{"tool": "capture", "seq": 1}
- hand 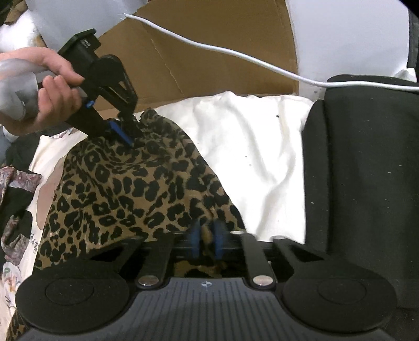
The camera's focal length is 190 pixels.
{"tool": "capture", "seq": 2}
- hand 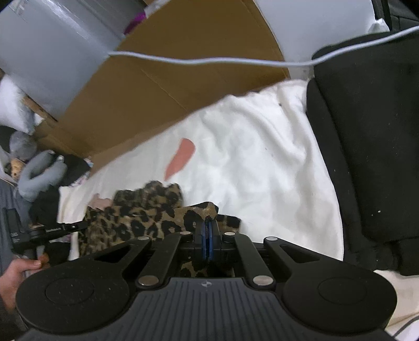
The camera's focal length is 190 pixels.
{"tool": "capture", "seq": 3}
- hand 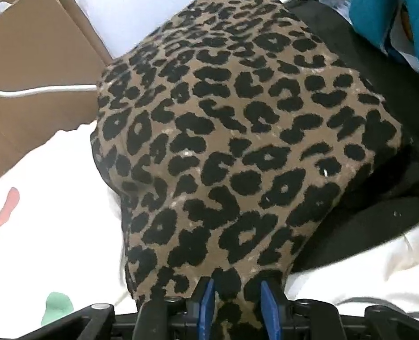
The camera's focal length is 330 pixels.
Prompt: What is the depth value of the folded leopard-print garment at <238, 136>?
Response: 21.4 cm

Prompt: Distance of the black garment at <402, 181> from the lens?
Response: 17.4 cm

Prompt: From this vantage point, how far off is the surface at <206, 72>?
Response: 24.2 cm

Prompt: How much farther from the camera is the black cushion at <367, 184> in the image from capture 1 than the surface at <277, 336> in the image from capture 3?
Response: 2.7 cm

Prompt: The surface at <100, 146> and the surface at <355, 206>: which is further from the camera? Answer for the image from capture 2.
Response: the surface at <100, 146>

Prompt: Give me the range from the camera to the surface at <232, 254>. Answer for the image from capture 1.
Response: 9.3 cm

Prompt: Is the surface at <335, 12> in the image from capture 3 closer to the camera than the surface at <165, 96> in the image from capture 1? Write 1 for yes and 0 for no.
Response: 1

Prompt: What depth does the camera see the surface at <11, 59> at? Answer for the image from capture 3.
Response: 38.2 cm

